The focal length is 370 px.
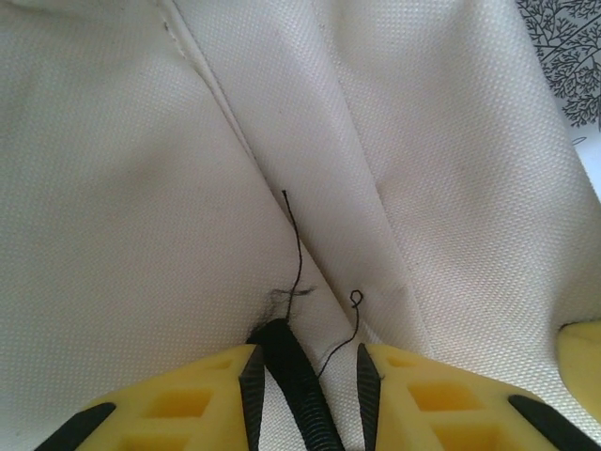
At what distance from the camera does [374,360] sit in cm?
7.9

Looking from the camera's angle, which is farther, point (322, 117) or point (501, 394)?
point (322, 117)

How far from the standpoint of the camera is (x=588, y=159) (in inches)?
6.07

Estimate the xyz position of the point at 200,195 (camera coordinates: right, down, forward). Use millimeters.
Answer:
(-30, -9, 106)

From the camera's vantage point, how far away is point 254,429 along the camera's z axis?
82 mm

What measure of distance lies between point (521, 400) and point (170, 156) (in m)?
0.099

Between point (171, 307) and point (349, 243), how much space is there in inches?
2.06

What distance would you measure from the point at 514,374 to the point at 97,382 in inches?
4.21

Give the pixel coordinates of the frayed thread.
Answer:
(297, 235)

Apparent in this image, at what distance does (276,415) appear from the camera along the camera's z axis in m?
0.104

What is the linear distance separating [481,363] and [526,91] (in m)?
0.068

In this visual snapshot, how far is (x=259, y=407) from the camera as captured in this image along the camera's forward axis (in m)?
0.089

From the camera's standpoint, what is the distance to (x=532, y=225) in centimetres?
8.5

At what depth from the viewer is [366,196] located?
0.100 metres

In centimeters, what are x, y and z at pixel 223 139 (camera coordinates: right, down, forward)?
(-2.4, -2.6, 11.0)

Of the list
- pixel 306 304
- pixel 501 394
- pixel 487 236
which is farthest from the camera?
pixel 306 304

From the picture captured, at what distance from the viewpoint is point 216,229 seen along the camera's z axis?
0.105 metres

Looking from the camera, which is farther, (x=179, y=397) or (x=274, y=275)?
(x=274, y=275)
